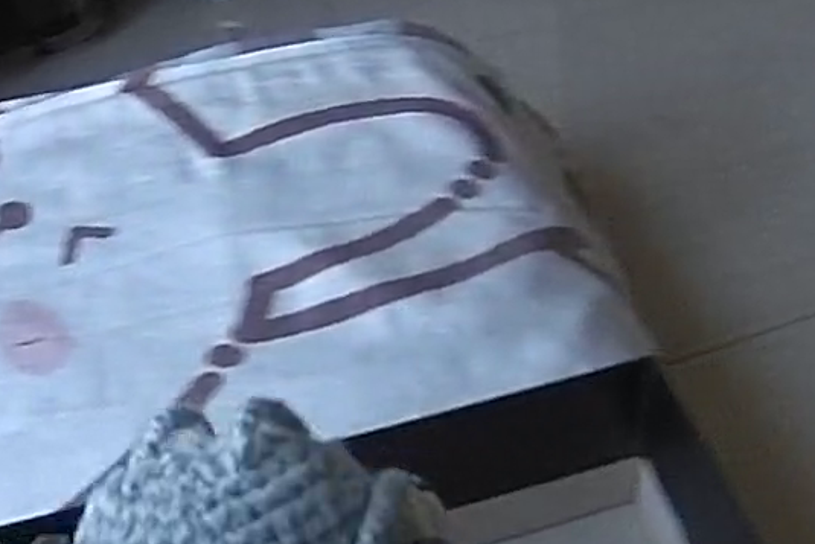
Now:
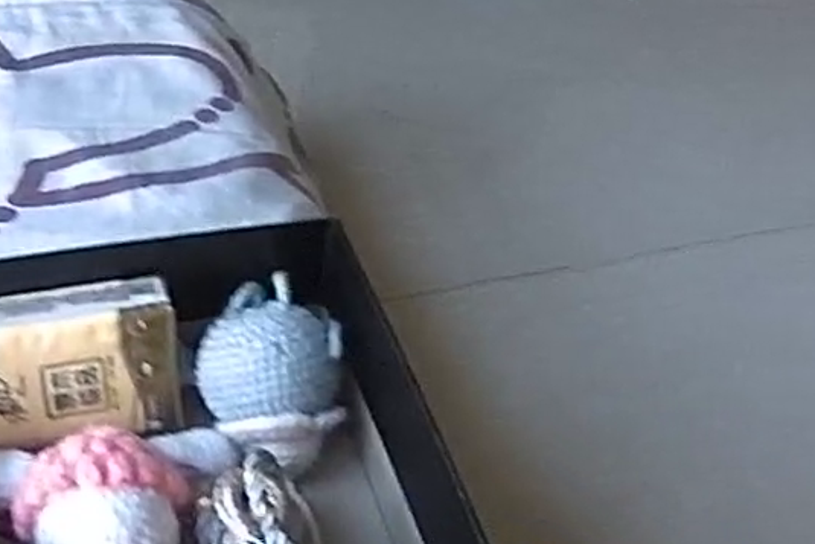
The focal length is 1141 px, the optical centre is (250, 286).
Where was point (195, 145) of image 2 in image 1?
[457, 231]
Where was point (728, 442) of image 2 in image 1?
out of view
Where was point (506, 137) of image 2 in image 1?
[802, 132]
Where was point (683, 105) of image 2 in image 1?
out of view
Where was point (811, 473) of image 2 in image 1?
out of view
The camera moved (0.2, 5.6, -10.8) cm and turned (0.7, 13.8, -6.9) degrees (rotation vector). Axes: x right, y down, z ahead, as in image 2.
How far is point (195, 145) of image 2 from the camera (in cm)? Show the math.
In image 1: (457, 231)
Lens distortion: small
Corrected for the turn = (457, 231) rotated by (-0.7, -13.8, 6.9) degrees = (185, 254)
Disparity in y = 254 - 145 = 109 px
Pixels from centre = 254 - 286 = -32 px
Depth = (focal length * move down - pixels from centre * move ahead) / disparity = (1141 * 5.6 - (-32) * (-10.8)) / 109 = (6389.6 - 345.6) / 109 = 6044 / 109 = 55.4 cm
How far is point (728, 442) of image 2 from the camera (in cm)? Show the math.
In image 1: out of view, so can't triangulate
Depth: about 65.9 cm
